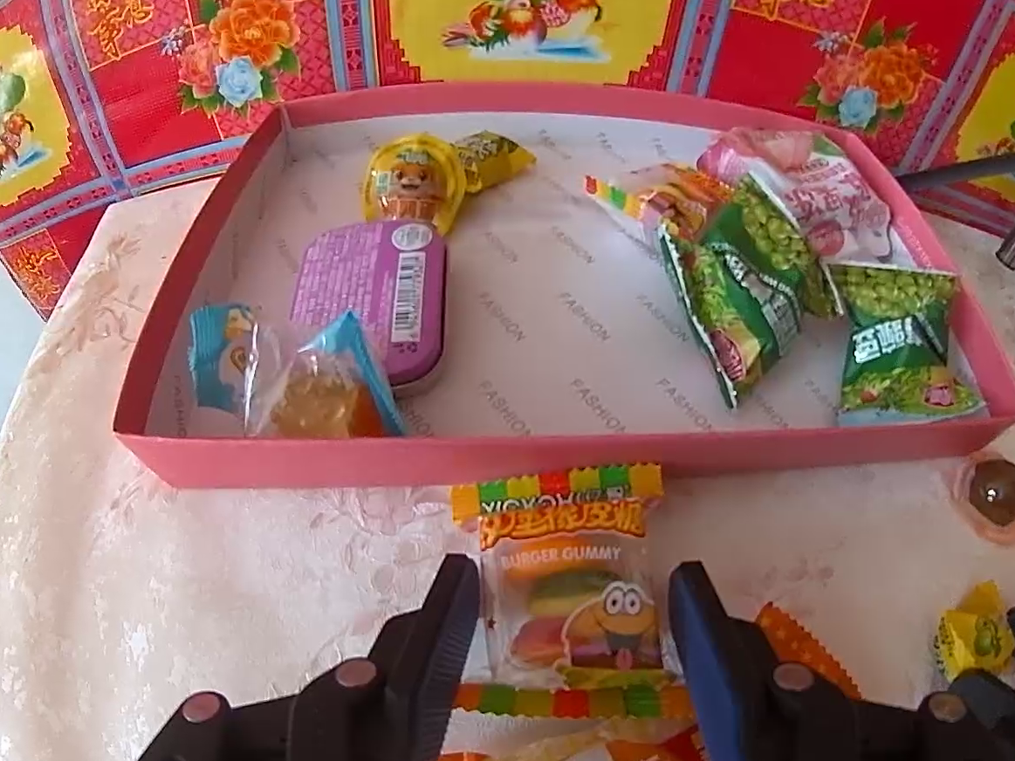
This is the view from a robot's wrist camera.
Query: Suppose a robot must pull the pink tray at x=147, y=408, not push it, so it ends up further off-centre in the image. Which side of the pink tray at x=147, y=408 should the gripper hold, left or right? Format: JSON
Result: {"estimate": "left"}
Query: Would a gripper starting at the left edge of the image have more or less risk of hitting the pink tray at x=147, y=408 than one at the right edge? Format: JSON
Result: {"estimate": "more"}
